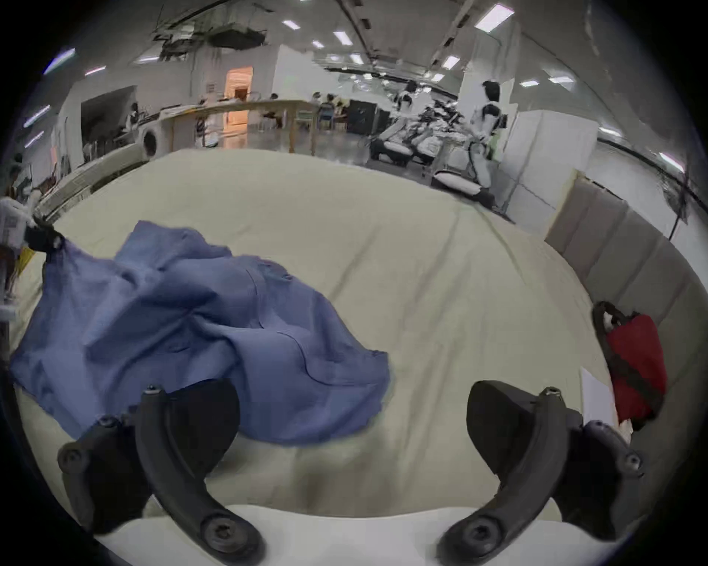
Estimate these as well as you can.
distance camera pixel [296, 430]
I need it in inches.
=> 4.7 in
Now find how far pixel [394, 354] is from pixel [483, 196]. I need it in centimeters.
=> 223.6 cm
